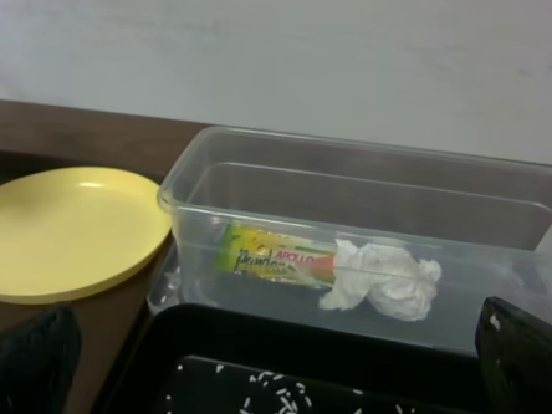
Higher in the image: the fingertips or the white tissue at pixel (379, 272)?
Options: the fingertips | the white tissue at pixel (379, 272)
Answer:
the white tissue at pixel (379, 272)
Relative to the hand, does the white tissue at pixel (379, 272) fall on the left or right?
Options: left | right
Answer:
right
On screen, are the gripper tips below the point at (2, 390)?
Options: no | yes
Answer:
no
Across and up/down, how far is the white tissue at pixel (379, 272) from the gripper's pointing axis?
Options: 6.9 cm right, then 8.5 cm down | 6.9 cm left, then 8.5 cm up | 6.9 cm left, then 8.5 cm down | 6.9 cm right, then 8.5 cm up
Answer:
6.9 cm right, then 8.5 cm down
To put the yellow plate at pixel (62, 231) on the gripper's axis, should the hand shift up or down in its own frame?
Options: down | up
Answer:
down
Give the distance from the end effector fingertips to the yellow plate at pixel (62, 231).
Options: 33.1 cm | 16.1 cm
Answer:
33.1 cm
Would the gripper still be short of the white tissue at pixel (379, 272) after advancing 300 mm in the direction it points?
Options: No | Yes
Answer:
No
